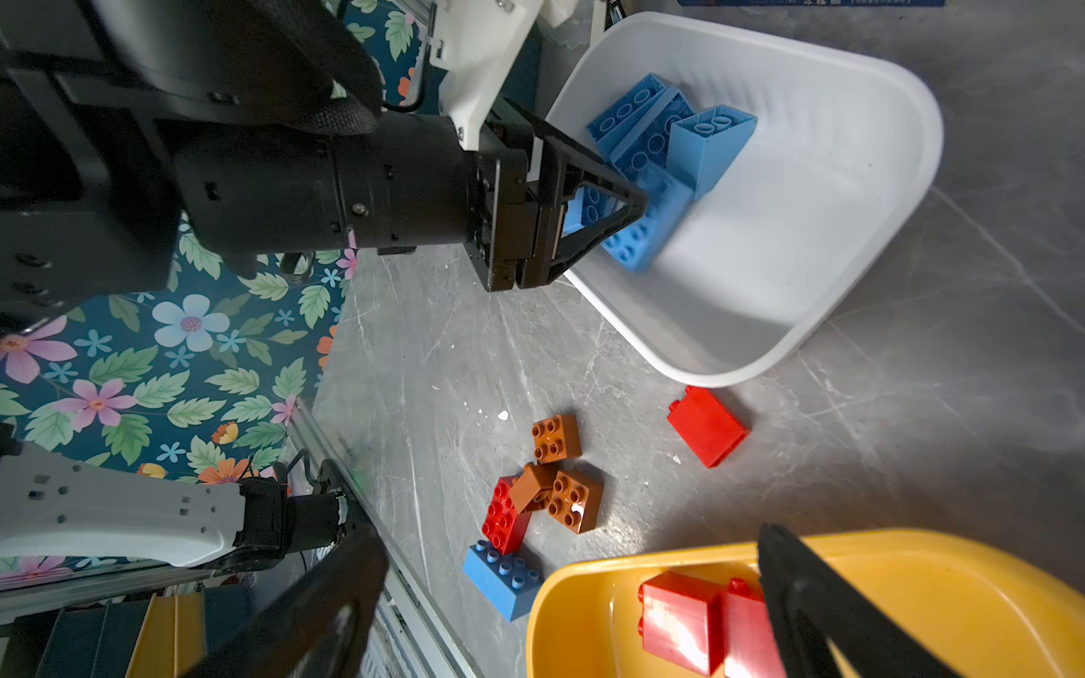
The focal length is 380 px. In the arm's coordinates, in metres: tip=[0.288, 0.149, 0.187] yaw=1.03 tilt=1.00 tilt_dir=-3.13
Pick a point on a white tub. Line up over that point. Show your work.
White tub: at (777, 241)
Where the gripper would land: (753, 497)
Gap right in the picture ≈ 0.038 m
Gap up in the picture ≈ 0.141 m
Picture right, in the arm's axes = (cos(yaw), sin(yaw)) = (cos(1.03), sin(1.03)) = (0.515, 0.857)
Picture up, in the arm's axes = (-sin(yaw), cos(yaw)) = (-0.857, 0.515)
Move = gap right × picture right + gap up × picture up = 0.038 × (0.515, 0.857) + 0.141 × (-0.857, 0.515) = (-0.101, 0.105) m
Goal = tip + move = (0.288, 0.149) + (-0.101, 0.105) = (0.187, 0.254) m
Length of the move = √((-0.101)² + 0.105²) = 0.146 m
Lined up before moving (within 0.02 m)? 0.146 ≥ 0.02, so no
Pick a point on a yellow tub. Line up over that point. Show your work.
Yellow tub: at (1000, 620)
Where the gripper would land: (753, 497)
Gap right in the picture ≈ 0.089 m
Gap up in the picture ≈ -0.042 m
Picture right, in the arm's axes = (cos(yaw), sin(yaw)) = (cos(1.03), sin(1.03)) = (0.515, 0.857)
Picture up, in the arm's axes = (-sin(yaw), cos(yaw)) = (-0.857, 0.515)
Move = gap right × picture right + gap up × picture up = 0.089 × (0.515, 0.857) + (-0.042) × (-0.857, 0.515) = (0.082, 0.055) m
Goal = tip + move = (0.288, 0.149) + (0.082, 0.055) = (0.370, 0.204) m
Length of the move = √(0.082² + 0.055²) = 0.099 m
Lined up before moving (within 0.02 m)? 0.099 ≥ 0.02, so no
